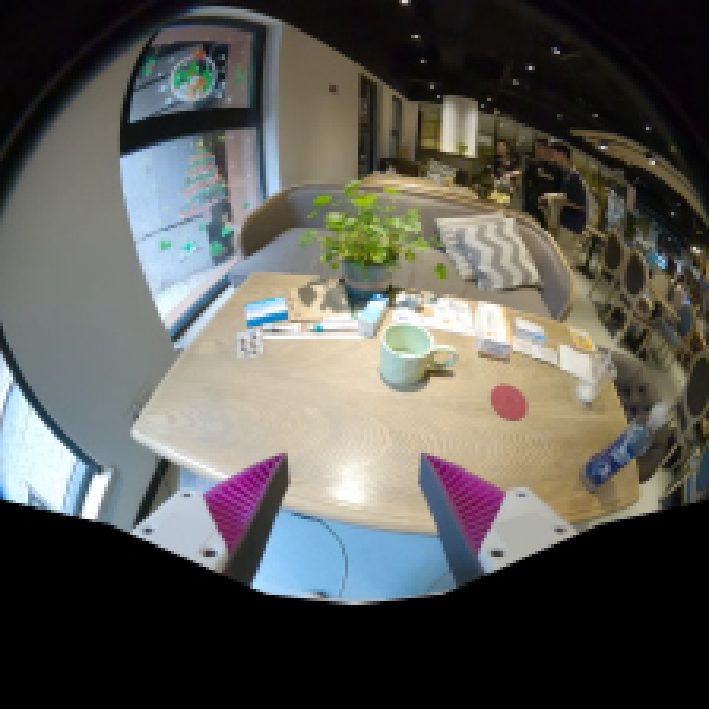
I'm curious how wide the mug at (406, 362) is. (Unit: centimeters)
It measures about 10.9 cm.
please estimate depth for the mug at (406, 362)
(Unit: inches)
Roughly 19.1 in from the viewpoint.
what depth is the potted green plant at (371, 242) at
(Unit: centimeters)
Close to 59.1 cm.
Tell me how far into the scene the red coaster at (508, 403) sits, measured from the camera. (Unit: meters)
It's roughly 0.500 m from the lens.
